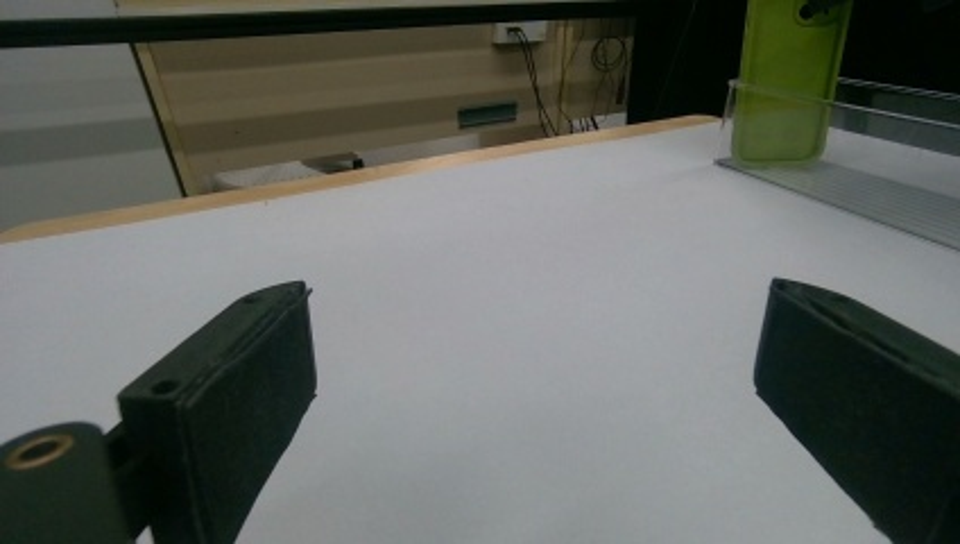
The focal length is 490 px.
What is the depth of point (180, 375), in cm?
6.3
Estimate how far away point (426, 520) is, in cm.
16.0
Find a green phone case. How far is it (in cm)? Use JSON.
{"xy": [795, 39], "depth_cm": 40.9}
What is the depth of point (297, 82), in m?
1.302
